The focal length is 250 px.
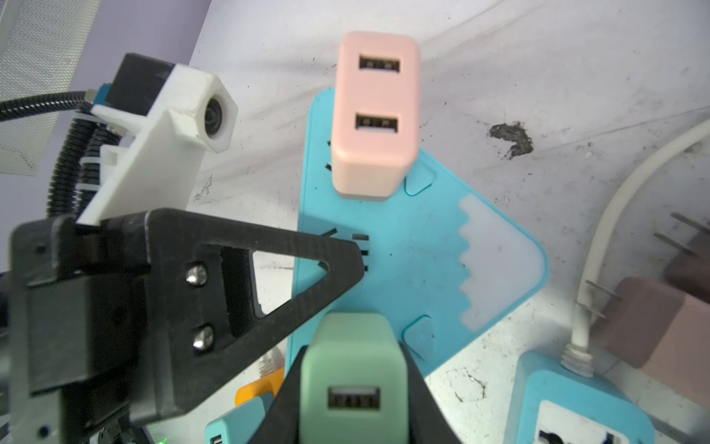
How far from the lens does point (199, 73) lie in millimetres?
121

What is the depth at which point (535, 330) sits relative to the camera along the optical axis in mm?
161

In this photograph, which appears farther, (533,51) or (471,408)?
(533,51)

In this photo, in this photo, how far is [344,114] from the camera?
0.235 ft

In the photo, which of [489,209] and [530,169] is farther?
[530,169]

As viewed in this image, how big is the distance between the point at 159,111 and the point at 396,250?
0.122 metres

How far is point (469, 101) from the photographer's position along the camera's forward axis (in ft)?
0.674

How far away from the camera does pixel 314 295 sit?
4.01 inches

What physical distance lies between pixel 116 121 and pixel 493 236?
0.574 ft

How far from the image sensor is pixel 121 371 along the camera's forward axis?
8.1cm

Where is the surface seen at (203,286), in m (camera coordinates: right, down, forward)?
(-0.055, 0.025, 0.093)

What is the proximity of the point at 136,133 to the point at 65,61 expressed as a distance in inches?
12.40

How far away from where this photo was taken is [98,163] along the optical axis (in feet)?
0.395

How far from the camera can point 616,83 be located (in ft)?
0.537

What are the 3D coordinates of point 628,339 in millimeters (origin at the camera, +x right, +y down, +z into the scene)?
(138, 58, 124)

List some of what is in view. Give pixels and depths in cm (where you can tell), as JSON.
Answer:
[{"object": "worktop", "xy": [499, 77], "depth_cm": 19.8}, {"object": "pink plug", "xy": [374, 115], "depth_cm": 7.2}, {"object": "teal socket strip", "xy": [403, 250], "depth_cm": 10.5}, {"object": "green plug", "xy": [351, 346]}]

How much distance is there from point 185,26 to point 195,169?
487 mm

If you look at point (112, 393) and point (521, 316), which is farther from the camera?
point (521, 316)
